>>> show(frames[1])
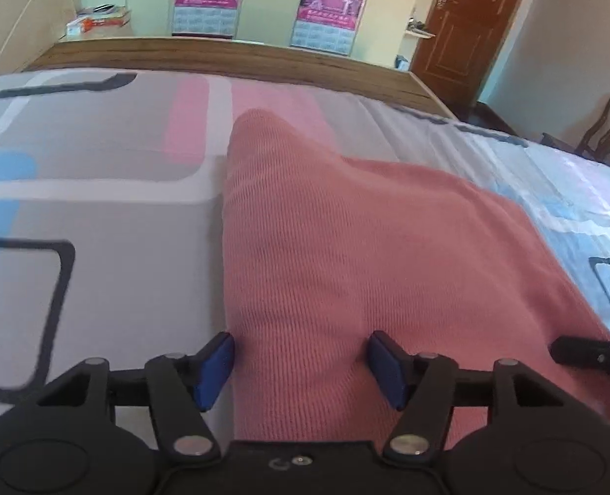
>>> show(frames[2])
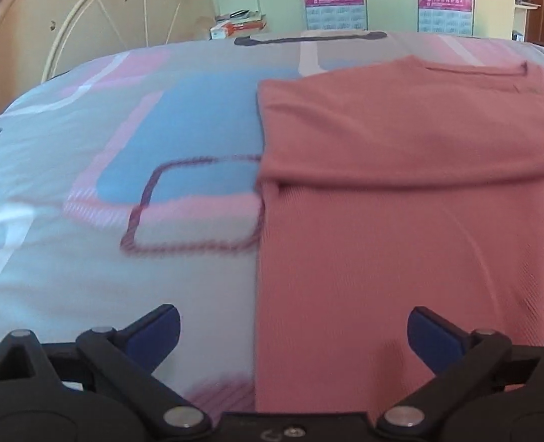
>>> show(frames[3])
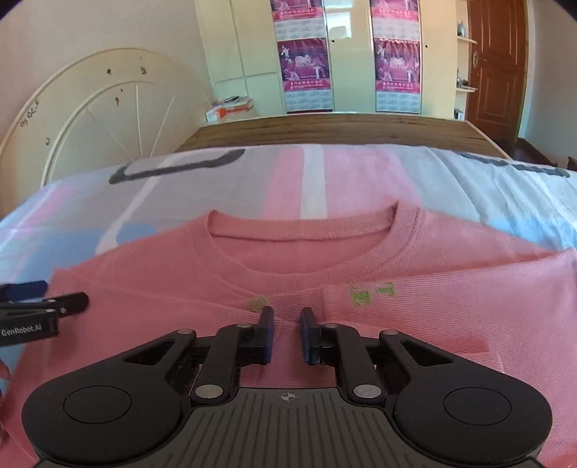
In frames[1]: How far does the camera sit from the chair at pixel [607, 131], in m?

It's 1.68 m away.

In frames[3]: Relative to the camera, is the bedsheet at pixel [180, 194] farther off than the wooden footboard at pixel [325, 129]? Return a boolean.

False

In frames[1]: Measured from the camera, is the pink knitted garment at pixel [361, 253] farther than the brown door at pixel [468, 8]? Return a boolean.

False

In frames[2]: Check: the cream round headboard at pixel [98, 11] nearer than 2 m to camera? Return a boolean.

True

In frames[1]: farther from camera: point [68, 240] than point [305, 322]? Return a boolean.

True

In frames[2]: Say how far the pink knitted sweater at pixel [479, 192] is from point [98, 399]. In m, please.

Around 0.24 m, point to point.

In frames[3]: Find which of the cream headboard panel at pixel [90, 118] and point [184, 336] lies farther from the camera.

The cream headboard panel at pixel [90, 118], I'd say.

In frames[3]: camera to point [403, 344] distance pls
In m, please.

That's 0.08 m.

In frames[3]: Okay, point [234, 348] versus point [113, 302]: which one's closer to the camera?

It looks like point [234, 348] is nearer.

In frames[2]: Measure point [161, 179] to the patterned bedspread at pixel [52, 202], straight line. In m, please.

Straight line: 0.10 m.

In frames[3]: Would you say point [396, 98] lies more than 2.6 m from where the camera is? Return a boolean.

False

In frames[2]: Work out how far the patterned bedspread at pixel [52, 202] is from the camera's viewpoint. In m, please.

The depth is 0.28 m.

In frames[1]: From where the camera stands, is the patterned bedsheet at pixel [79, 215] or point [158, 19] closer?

The patterned bedsheet at pixel [79, 215] sits closer.

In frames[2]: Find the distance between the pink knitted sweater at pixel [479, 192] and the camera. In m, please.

About 0.22 m.

